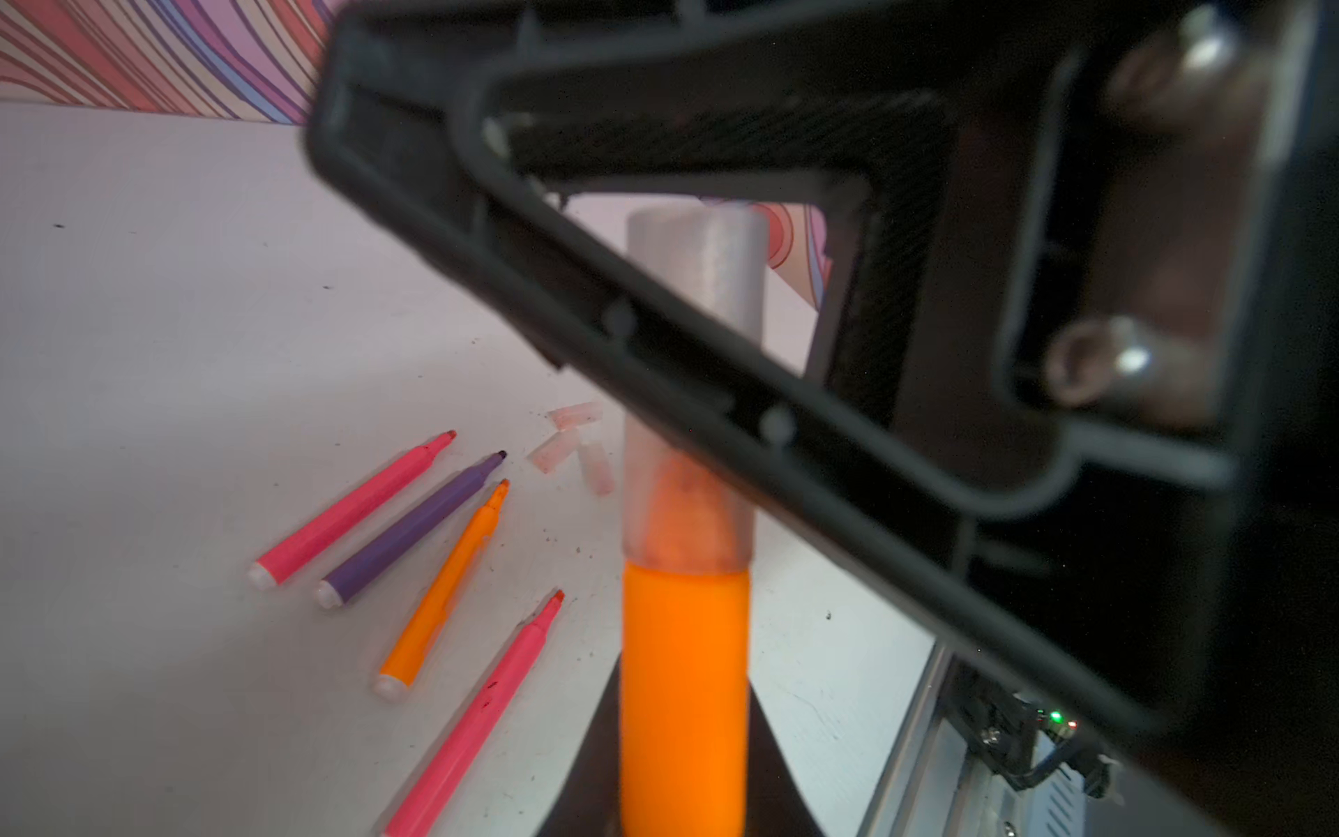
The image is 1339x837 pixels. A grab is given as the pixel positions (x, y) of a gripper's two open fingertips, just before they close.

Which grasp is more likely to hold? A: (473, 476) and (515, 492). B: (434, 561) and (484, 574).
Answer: B

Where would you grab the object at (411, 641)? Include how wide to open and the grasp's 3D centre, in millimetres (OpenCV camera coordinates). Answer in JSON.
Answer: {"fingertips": [[423, 565], [478, 600]], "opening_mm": 35, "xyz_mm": [-124, 89, 259]}

